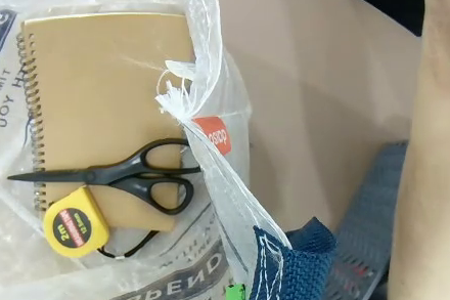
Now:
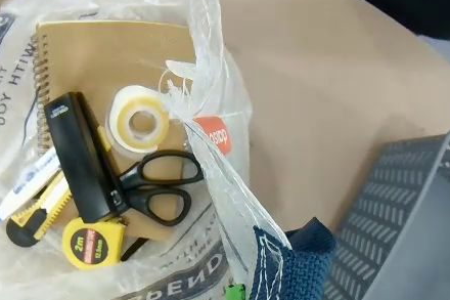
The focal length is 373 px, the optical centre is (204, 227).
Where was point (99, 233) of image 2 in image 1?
moved
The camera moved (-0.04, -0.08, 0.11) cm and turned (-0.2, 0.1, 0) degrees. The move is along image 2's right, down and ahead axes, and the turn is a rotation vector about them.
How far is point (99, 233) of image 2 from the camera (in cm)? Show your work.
In image 1: it moved, so can't triangulate
Depth by eye: about 25.1 cm
